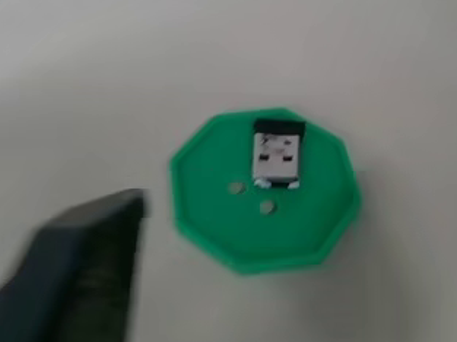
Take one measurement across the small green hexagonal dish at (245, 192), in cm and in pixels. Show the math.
Physical span ≈ 4.7 cm
Edge pixels: (174, 199), (356, 183)
Span in the image = sqrt((356 - 174)^2 + (199 - 183)^2) = 183 px
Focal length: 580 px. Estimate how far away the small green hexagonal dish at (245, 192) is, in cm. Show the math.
Depth = focal length * physical span / span in the image = 580 * 4.7 / 183 = 14.9 cm
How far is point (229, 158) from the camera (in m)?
0.15
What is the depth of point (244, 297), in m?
0.13
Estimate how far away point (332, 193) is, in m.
0.15
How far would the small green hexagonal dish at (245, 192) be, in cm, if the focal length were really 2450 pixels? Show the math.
Depth = focal length * physical span / span in the image = 2450 * 4.7 / 183 = 62.9 cm
